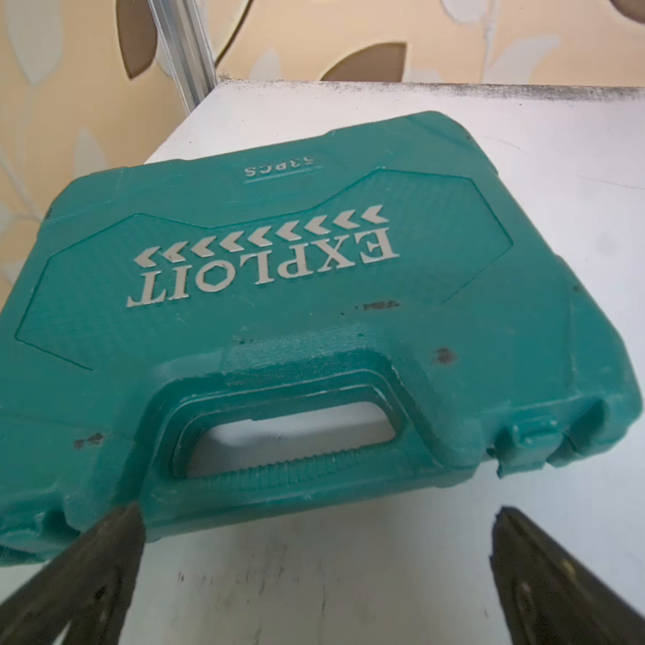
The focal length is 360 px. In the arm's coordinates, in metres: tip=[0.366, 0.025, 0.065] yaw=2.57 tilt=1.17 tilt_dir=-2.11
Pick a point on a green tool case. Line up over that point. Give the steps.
Green tool case: at (276, 313)
Going straight down, the gripper lands at: (325, 562)
Error right in the image ≈ -0.017 m
Error up in the image ≈ 0.074 m
Image right, in the arm's axes = (cos(yaw), sin(yaw)) = (cos(2.57), sin(2.57)) = (-0.841, 0.541)
Image up, in the arm's axes = (-sin(yaw), cos(yaw)) = (-0.541, -0.841)
Move = error right × image right + error up × image up = -0.017 × (-0.841, 0.541) + 0.074 × (-0.541, -0.841) = (-0.026, -0.071) m
Target = tip + move = (0.366, 0.025) + (-0.026, -0.071) = (0.340, -0.046) m
Distance to move = √((-0.026)² + (-0.071)²) = 0.076 m
Already lined up (within 0.02 m)? 0.076 ≥ 0.02, so no
